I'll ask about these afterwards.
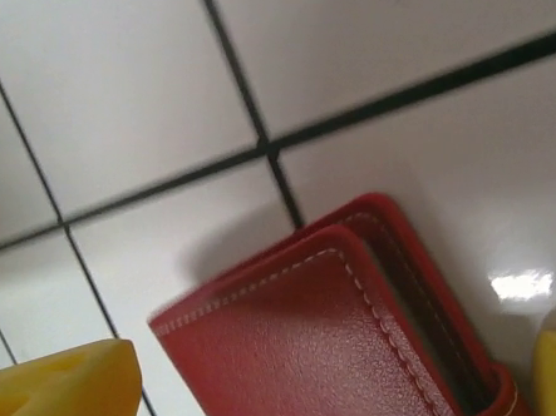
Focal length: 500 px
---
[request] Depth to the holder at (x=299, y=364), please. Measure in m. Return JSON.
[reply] {"value_m": 0.102}
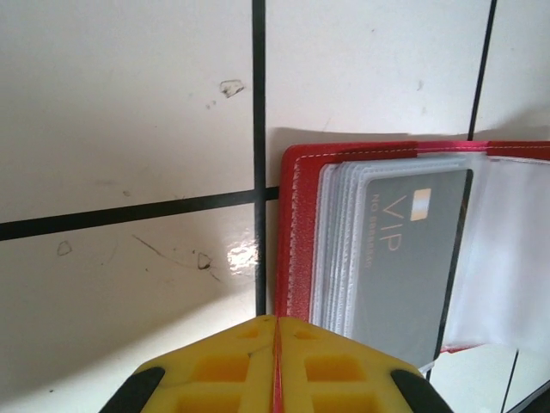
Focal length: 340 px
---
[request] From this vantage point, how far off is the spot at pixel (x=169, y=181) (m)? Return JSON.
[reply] {"value_m": 0.087}
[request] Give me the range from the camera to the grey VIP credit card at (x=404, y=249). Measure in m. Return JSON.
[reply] {"value_m": 0.118}
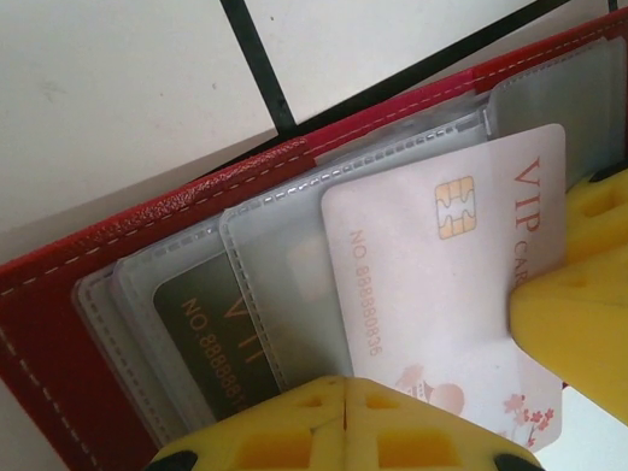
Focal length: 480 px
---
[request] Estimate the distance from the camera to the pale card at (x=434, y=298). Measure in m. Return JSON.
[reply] {"value_m": 0.097}
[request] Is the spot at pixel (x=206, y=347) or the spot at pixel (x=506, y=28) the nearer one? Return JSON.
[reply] {"value": "spot at pixel (x=206, y=347)"}
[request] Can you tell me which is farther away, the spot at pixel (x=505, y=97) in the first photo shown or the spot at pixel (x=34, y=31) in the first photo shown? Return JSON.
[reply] {"value": "spot at pixel (x=34, y=31) in the first photo shown"}
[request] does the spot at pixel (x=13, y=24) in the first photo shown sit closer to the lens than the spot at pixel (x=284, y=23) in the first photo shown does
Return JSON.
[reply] {"value": false}
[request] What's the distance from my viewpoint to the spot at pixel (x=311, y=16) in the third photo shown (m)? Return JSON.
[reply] {"value_m": 0.085}
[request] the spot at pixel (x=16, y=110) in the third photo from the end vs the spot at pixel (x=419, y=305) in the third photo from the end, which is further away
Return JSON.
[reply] {"value": "spot at pixel (x=16, y=110) in the third photo from the end"}
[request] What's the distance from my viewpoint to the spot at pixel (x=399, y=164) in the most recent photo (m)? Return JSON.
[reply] {"value_m": 0.086}
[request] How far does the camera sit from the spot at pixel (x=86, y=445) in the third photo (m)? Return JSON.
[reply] {"value_m": 0.080}
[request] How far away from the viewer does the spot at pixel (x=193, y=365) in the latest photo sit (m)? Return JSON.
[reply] {"value_m": 0.083}
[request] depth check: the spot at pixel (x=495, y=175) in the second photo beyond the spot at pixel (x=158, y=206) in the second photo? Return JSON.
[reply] {"value": true}
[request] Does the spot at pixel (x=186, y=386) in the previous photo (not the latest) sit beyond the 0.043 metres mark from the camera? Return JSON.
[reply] {"value": true}
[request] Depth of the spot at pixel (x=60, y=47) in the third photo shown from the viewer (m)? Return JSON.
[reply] {"value_m": 0.069}
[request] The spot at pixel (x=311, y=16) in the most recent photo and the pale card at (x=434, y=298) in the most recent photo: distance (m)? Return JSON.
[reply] {"value_m": 0.059}
